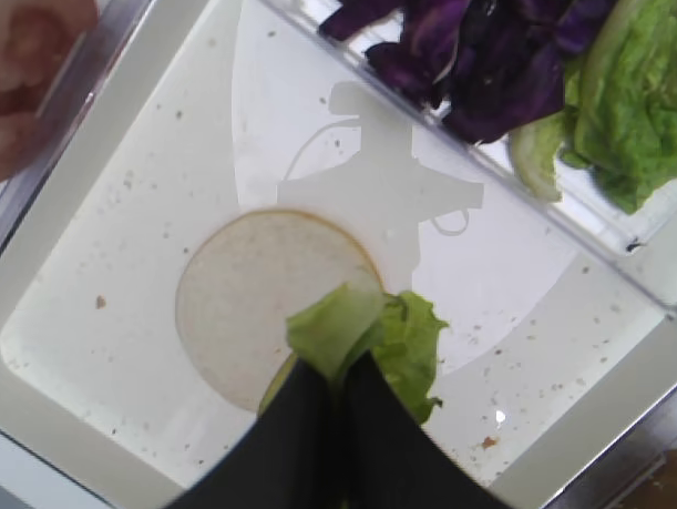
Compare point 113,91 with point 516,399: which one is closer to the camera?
point 113,91
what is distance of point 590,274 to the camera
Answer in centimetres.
23.7
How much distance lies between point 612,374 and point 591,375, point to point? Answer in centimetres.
0.9
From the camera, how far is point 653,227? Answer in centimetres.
22.8
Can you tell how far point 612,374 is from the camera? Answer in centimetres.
24.9
